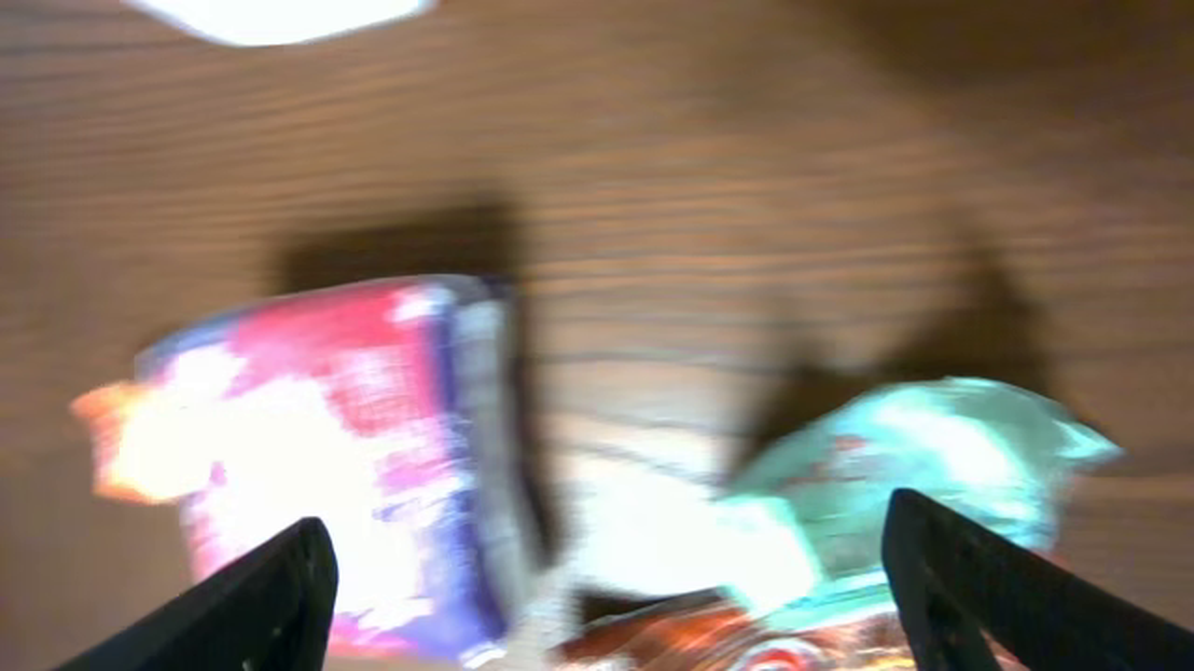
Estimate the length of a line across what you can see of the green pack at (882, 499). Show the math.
Actual size ≈ 11.3 cm
Edge pixels: (732, 558), (1081, 423)
Apparent size = √((1081 − 732)² + (558 − 423)²) = 374 px
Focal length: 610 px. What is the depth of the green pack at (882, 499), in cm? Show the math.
Distance from the camera = focal length × actual size / apparent size = 610 × 11.3 / 374 = 18.4 cm
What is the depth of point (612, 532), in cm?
23.7
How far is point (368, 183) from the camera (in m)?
0.242
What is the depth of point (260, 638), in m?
0.075
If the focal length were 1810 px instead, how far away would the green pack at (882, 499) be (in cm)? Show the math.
Distance from the camera = focal length × actual size / apparent size = 1810 × 11.3 / 374 = 54.7 cm
